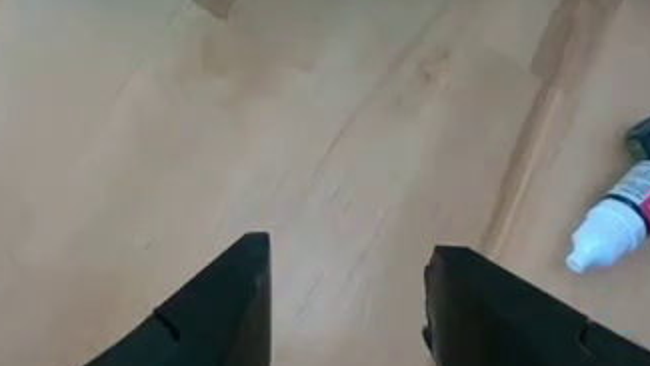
Between the surface at <643, 309> and the surface at <5, 177>, the distance is 8 in.
The surface at <147, 139> has a depth from the camera of 7 in.
The surface at <59, 241> and the surface at <75, 137> sit about 1 in from each other.
The z-distance from the camera to the surface at <5, 177> is 7 in.
The picture puts the surface at <431, 15> at a depth of 9 in.
Seen from the camera, the surface at <643, 309> lies at a depth of 9 in.
The distance between the lens and the surface at <327, 31> is 8 in.
In camera coordinates, the surface at <75, 137> has a depth of 7 in.
